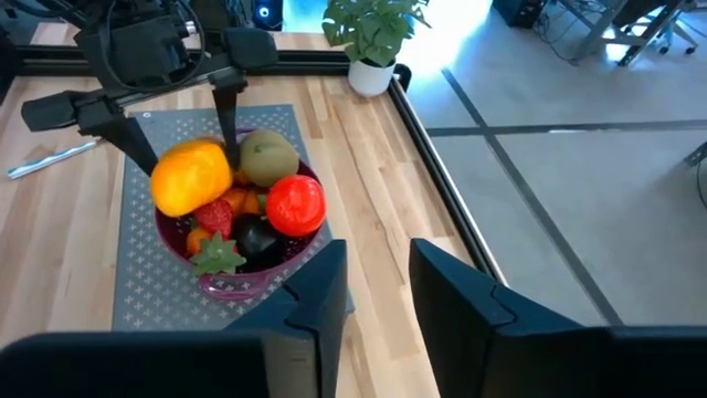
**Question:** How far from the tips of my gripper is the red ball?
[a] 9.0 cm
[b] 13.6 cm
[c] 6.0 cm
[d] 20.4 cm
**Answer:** d

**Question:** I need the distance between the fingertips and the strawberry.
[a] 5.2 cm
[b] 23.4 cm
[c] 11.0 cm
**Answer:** b

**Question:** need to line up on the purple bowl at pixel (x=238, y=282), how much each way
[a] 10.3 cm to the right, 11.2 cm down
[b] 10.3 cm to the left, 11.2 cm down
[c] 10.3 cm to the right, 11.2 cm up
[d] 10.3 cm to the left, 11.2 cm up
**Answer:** b

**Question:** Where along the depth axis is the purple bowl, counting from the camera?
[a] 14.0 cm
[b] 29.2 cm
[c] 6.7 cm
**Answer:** b

